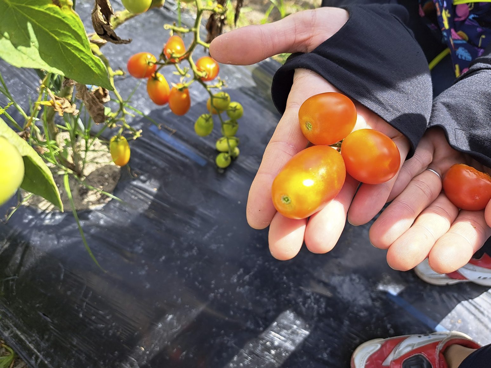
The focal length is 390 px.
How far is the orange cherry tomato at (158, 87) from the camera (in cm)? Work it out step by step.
Edge pixels: (158, 72), (158, 105)
True size: about 2.4 cm
Size in pixels = 105 - 72 = 33 px
Depth = focal length * true size / size in pixels = 390 * 2.4 / 33 = 28.4 cm
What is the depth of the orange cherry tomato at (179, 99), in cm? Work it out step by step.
Edge pixels: (179, 83), (179, 115)
True size: about 2.3 cm
Size in pixels = 115 - 83 = 32 px
Depth = focal length * true size / size in pixels = 390 * 2.3 / 32 = 28.0 cm
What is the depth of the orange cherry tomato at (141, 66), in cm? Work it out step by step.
Edge pixels: (127, 65), (156, 65)
True size: about 2.1 cm
Size in pixels = 156 - 127 = 29 px
Depth = focal length * true size / size in pixels = 390 * 2.1 / 29 = 28.2 cm
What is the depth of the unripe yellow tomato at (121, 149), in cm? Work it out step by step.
Edge pixels: (117, 135), (122, 166)
True size: about 2.1 cm
Size in pixels = sqrt((122 - 117)^2 + (166 - 135)^2) = 31 px
Depth = focal length * true size / size in pixels = 390 * 2.1 / 31 = 26.4 cm
